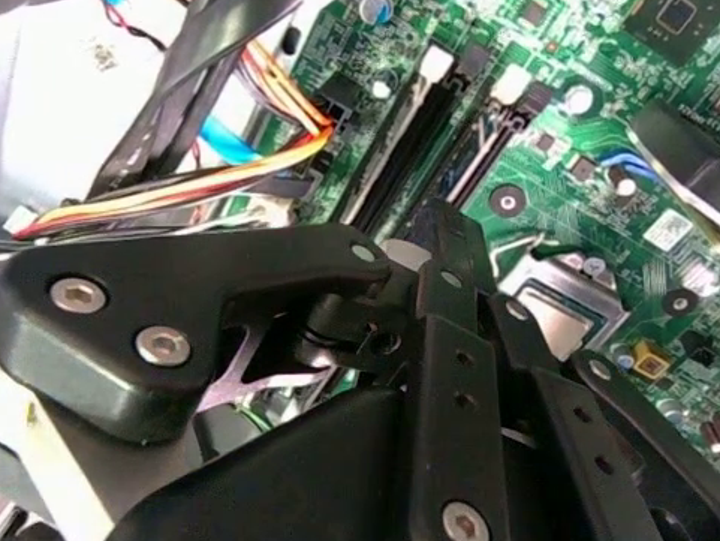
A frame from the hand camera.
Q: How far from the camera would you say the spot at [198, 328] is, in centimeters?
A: 8.2 cm
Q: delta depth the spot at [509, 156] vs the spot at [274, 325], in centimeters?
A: 7.2 cm
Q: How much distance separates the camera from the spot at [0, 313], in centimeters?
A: 7.4 cm
